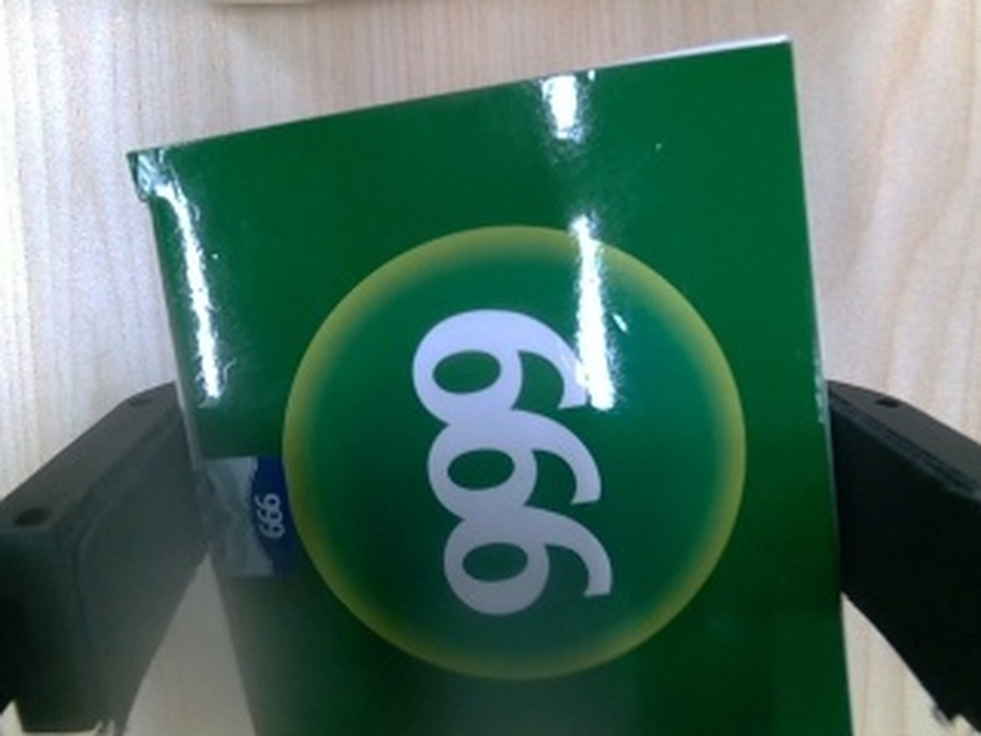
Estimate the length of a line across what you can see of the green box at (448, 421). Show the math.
Actual size ≈ 7.5 cm
Edge pixels: (197, 446), (819, 385)
Apparent size = √((819 - 197)² + (446 - 385)²) = 625 px
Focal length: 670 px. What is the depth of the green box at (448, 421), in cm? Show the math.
Depth = focal length · actual size / apparent size = 670 · 7.5 / 625 = 8.0 cm
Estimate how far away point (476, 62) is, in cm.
14.7
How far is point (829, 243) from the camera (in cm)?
14.8
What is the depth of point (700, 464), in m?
0.08
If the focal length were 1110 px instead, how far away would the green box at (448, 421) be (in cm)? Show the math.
Depth = focal length · actual size / apparent size = 1110 · 7.5 / 625 = 13.3 cm
